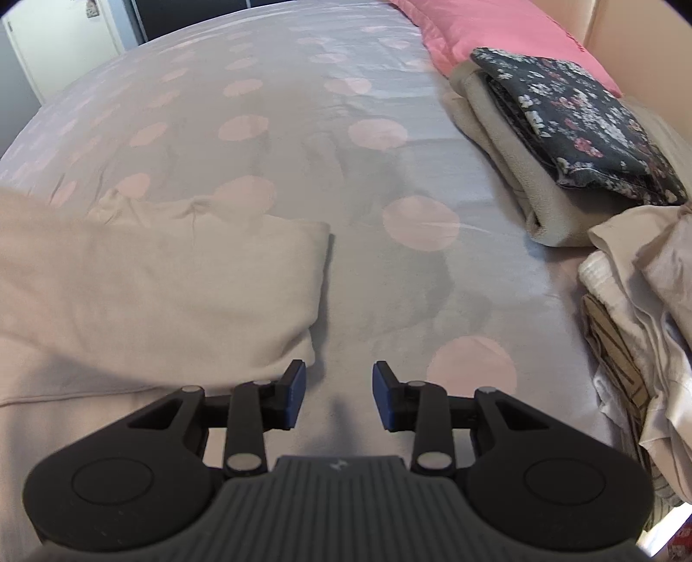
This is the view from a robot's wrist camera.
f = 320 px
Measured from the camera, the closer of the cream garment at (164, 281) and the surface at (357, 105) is the cream garment at (164, 281).
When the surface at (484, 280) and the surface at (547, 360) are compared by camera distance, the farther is the surface at (484, 280).
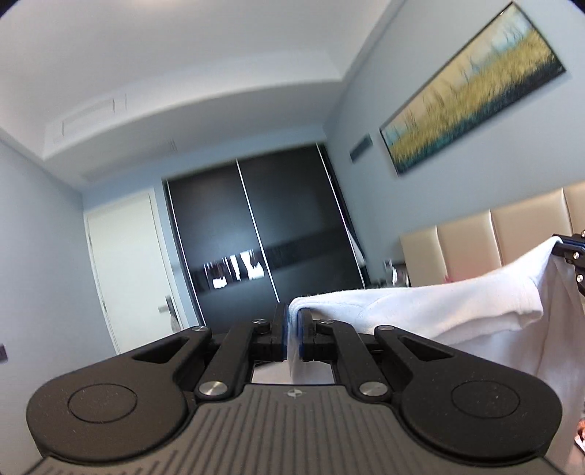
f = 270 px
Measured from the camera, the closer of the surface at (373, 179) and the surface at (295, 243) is the surface at (373, 179).
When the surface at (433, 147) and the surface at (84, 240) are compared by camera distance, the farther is the surface at (84, 240).
